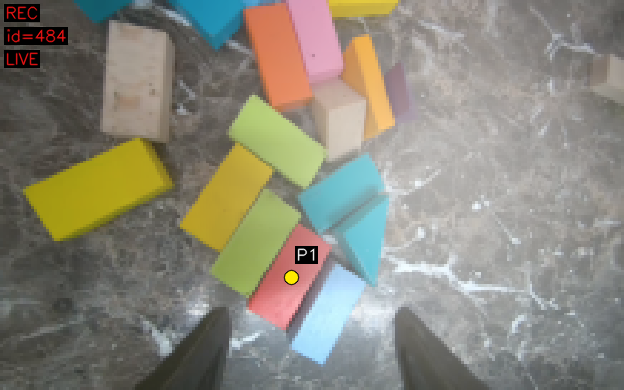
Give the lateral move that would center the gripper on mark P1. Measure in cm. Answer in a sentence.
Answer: It's 1.2 centimeters to the left.
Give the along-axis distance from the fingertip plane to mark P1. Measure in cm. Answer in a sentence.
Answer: I'd say 4.3 centimeters.
